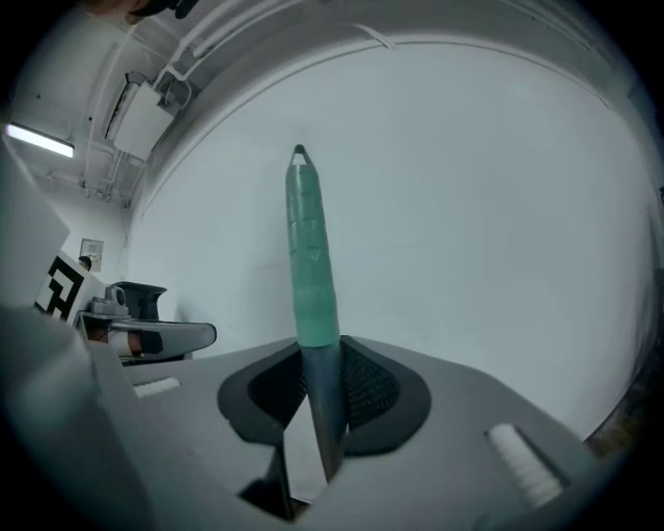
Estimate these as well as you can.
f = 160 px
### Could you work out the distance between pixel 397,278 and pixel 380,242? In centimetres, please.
roughly 8.8 centimetres

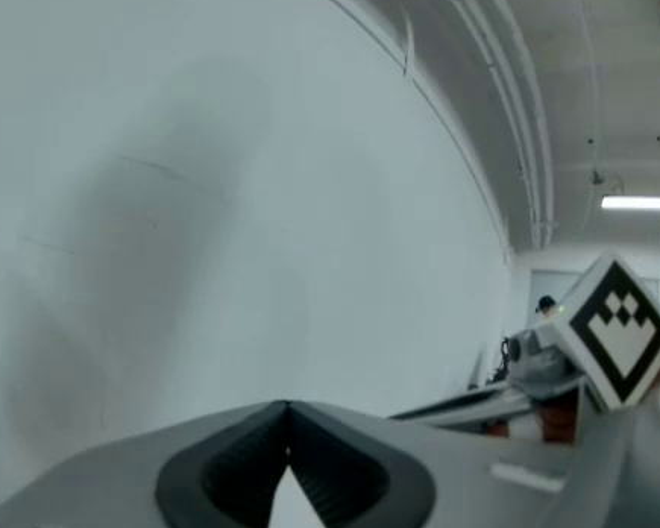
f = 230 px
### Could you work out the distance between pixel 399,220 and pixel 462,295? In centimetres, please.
roughly 82.3 centimetres

